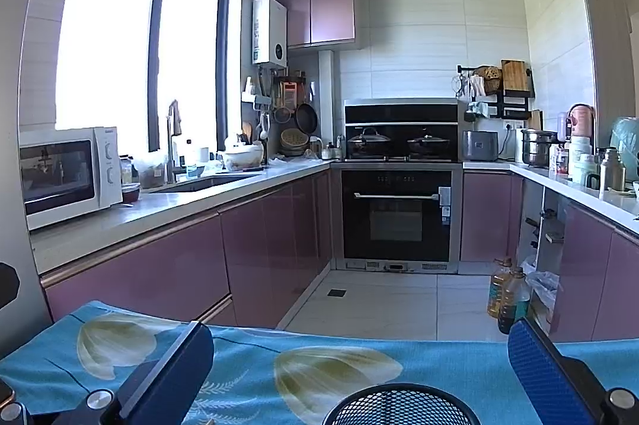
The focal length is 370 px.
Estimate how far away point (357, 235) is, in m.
2.56
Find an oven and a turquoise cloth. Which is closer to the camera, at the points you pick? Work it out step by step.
Oven: pixel (401, 223), depth ≈ 247.9 cm
Turquoise cloth: pixel (272, 383), depth ≈ 34.3 cm
Comparison: 34.3 < 247.9
Closer to the camera: turquoise cloth
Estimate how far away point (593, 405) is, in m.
0.06
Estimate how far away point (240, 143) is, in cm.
227.3
